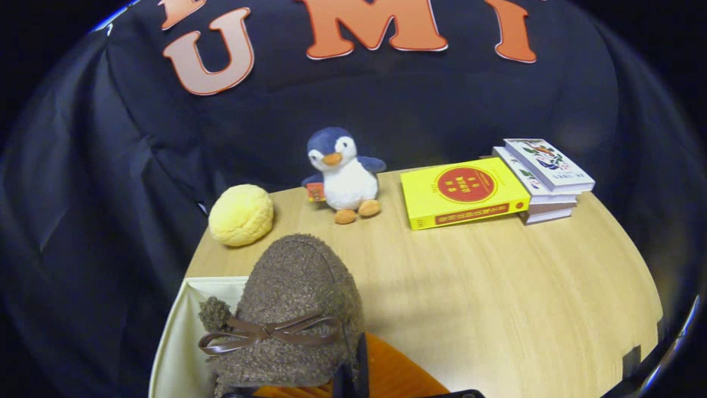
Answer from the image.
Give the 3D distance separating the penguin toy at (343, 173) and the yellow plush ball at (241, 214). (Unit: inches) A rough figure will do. 10 in
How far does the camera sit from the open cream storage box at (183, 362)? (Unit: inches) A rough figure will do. 8 in
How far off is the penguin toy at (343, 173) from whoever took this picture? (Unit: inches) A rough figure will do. 21 in
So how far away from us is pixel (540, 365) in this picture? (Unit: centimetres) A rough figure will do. 21 cm
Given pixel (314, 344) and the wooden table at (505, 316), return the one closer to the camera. Pixel (314, 344)
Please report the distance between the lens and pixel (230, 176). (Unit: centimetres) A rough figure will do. 89 cm
